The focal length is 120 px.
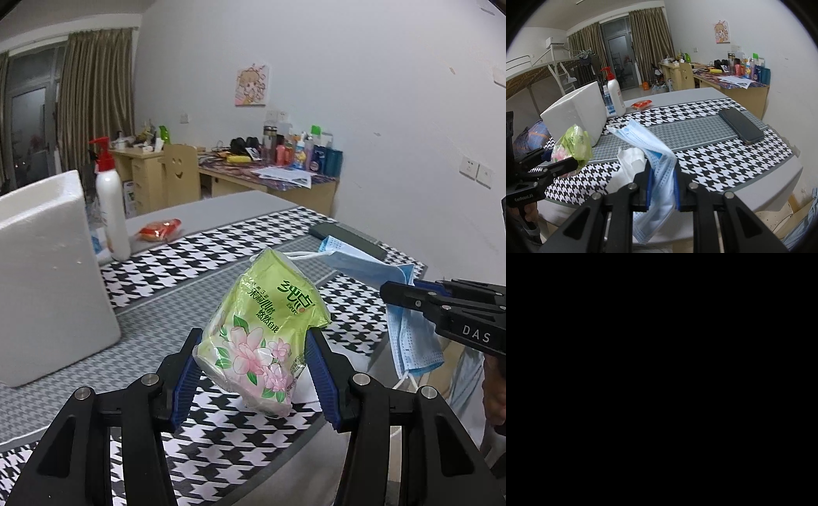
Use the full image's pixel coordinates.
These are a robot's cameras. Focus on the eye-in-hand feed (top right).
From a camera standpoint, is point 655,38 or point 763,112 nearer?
point 763,112

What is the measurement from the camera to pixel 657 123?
36.0cm

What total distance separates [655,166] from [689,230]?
0.397ft

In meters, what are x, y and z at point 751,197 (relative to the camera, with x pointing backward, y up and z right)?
(-0.136, -0.110, 0.150)

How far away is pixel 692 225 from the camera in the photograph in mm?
130

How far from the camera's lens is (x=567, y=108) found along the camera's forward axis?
229 millimetres

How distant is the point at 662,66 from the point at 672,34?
122.8 cm

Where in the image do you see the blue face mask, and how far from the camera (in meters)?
(660, 167), 0.100 meters

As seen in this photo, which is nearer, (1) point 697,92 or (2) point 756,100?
(1) point 697,92

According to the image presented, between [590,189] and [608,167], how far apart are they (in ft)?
0.225

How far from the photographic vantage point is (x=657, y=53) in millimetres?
3093

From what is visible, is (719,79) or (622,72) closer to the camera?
(719,79)

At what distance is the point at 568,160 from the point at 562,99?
1.242ft

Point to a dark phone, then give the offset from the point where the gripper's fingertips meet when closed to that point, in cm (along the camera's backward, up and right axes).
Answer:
(740, 125), offset (-14.2, 5.5, 21.0)

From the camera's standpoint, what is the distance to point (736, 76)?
79.1cm

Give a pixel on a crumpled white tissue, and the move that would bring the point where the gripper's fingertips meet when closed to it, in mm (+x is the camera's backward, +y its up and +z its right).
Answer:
(630, 161), offset (-102, -22, -65)

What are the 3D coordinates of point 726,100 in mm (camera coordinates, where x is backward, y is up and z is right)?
(-430, 129, 262)

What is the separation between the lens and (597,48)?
2603mm

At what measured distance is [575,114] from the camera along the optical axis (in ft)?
0.801

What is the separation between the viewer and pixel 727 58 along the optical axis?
1.080 meters
